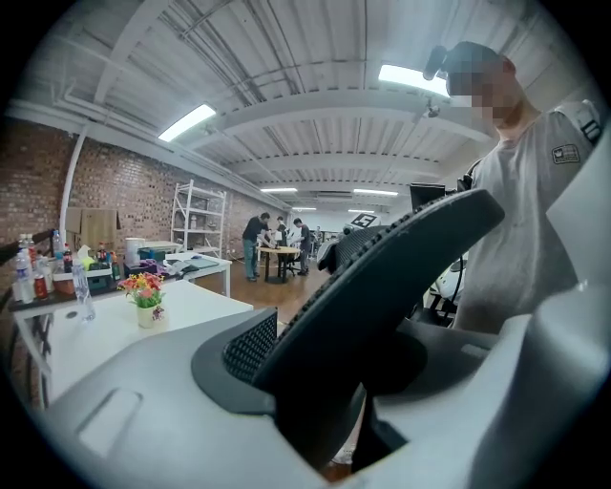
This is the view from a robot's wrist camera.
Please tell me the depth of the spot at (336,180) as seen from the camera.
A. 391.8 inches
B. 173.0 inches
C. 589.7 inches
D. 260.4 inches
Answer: B. 173.0 inches
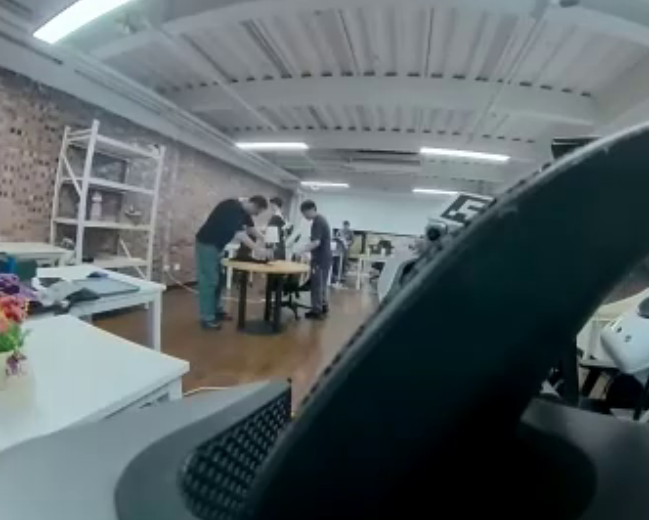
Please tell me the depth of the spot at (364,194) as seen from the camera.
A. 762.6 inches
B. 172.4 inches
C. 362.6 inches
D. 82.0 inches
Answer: B. 172.4 inches
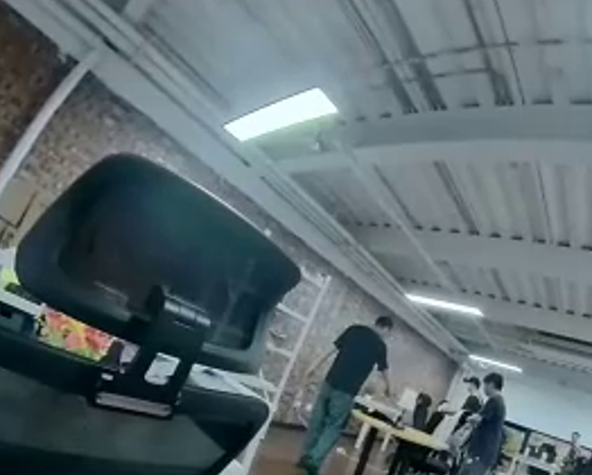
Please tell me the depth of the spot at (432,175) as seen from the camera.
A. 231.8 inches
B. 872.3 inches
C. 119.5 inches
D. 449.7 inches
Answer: C. 119.5 inches
